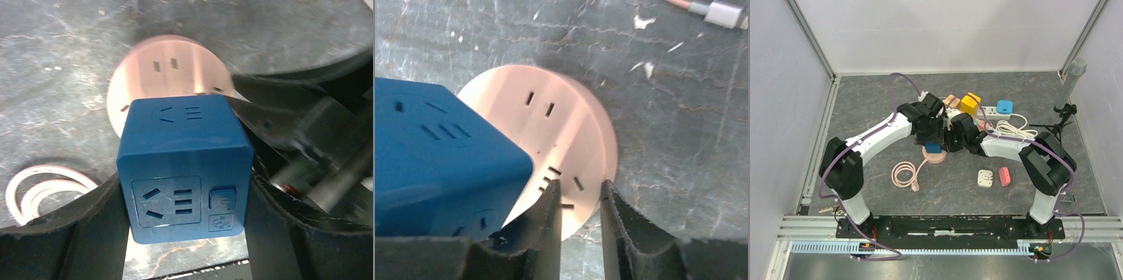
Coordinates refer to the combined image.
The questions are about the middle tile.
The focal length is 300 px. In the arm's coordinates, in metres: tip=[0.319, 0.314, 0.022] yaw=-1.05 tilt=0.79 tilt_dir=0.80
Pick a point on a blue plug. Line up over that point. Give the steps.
Blue plug: pixel (399, 158)
Going straight down, the gripper lands at: (583, 185)
Gap right in the image: about -0.022 m
Gap up in the image: about 0.025 m
Image right, in the arm's axes = (cos(yaw), sin(yaw)) = (cos(-1.05), sin(-1.05)) = (0.498, -0.867)
Image up, in the arm's axes = (-sin(yaw), cos(yaw)) = (0.867, 0.498)
Move = gap right * image right + gap up * image up = -0.022 * (0.498, -0.867) + 0.025 * (0.867, 0.498) = (0.011, 0.032) m
New position = tip + move = (0.319, 0.314) + (0.011, 0.032) = (0.330, 0.346) m
Distance to move = sqrt(0.011^2 + 0.032^2) = 0.034 m
Lined up already (within 0.02 m)? 0.034 >= 0.02, so no
